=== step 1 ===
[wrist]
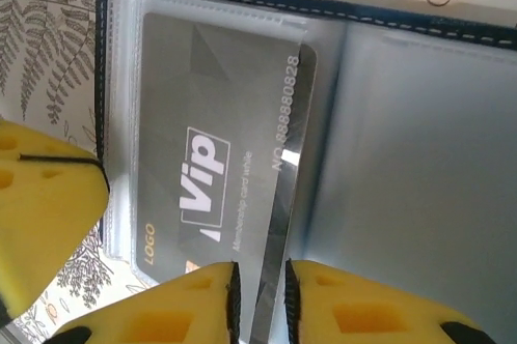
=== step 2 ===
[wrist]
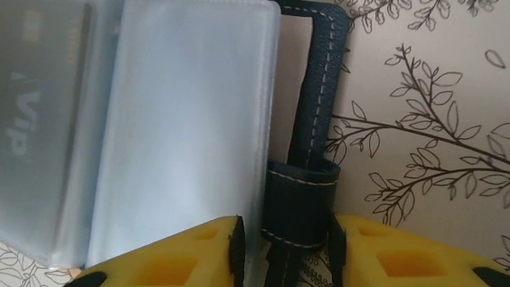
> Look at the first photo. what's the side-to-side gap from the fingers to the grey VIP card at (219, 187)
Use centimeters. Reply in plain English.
Looks like 1.1 centimetres left.
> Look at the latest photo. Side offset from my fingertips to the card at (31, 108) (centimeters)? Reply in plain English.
Roughly 8.9 centimetres left.
